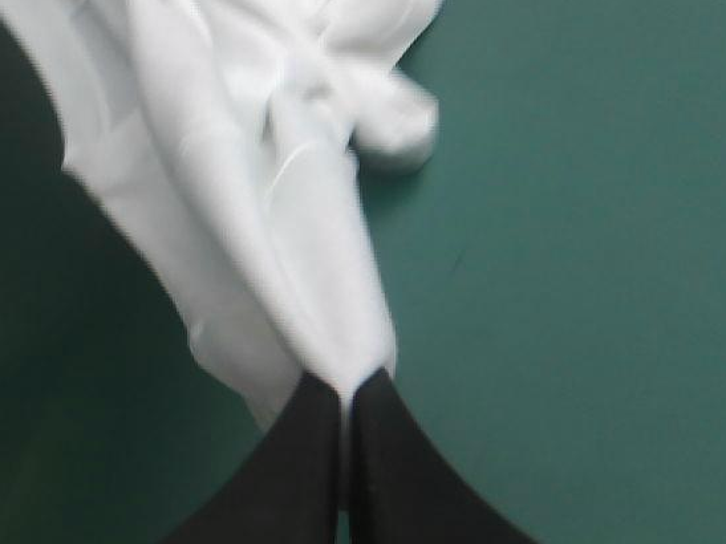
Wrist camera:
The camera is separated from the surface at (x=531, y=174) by seventeen inches.
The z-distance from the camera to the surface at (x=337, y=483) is four inches.
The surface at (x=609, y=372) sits sixteen inches from the camera.
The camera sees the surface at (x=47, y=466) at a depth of fourteen inches.
